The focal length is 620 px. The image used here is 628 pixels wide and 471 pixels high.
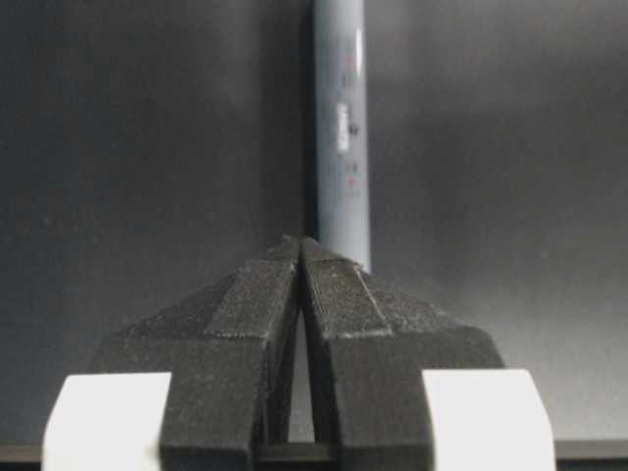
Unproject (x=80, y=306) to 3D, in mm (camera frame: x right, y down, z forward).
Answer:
(-94, 32, 264)

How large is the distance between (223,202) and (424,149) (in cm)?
9.4

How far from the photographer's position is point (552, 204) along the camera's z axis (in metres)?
0.276

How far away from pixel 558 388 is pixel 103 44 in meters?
0.251

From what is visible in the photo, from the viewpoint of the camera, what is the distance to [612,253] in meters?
0.274

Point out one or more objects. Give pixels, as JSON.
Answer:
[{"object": "hub", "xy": [342, 129]}]

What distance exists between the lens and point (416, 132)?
285mm

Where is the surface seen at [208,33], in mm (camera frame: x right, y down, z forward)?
(-43, -91, 286)

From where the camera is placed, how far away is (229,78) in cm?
28.3

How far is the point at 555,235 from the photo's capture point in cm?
27.5

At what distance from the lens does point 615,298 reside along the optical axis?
0.892 ft

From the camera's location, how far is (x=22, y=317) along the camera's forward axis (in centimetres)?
26.4

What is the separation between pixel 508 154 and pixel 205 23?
0.150m

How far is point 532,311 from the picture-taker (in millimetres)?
270

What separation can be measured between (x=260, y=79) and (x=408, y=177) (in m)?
0.080
